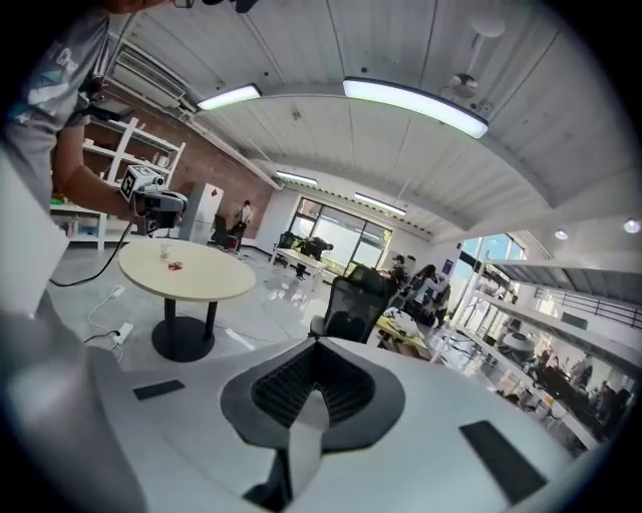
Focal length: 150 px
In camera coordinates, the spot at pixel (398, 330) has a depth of 1.49 m.
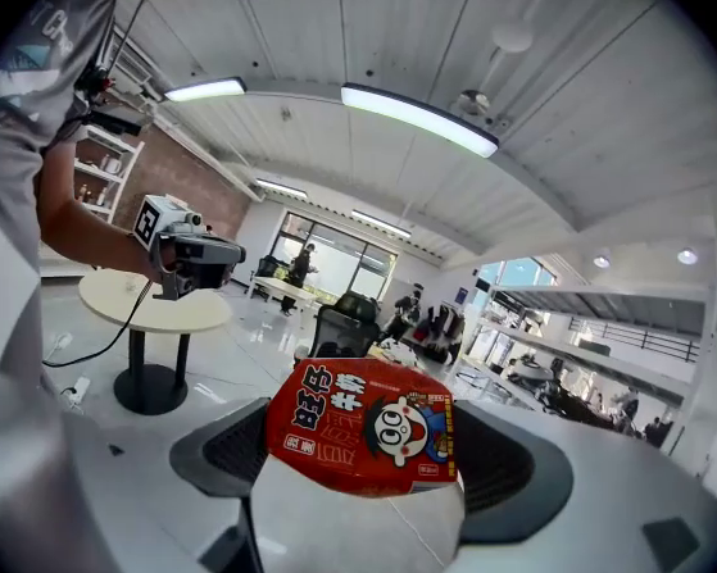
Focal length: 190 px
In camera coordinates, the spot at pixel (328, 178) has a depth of 3.77 m.
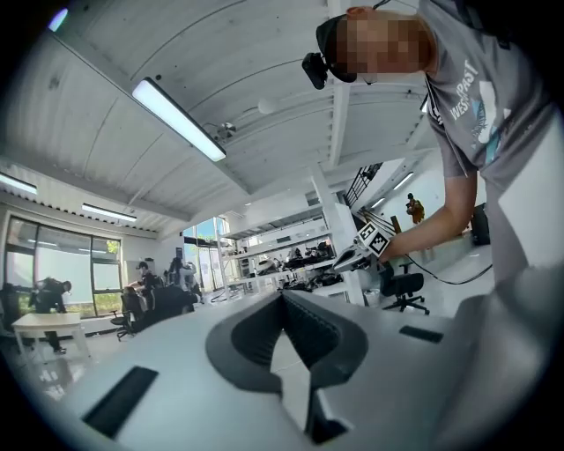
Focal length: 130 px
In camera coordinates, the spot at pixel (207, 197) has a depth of 3.19 m.
